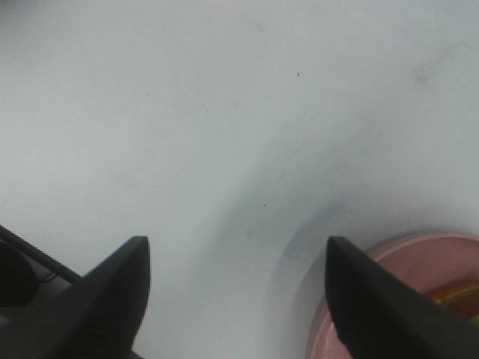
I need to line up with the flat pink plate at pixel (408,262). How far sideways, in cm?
13.6 cm to the right
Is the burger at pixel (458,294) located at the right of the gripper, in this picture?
Yes
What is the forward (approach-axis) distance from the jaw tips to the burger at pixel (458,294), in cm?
12.7 cm
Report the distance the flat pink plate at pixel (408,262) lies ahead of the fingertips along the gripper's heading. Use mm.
147 mm
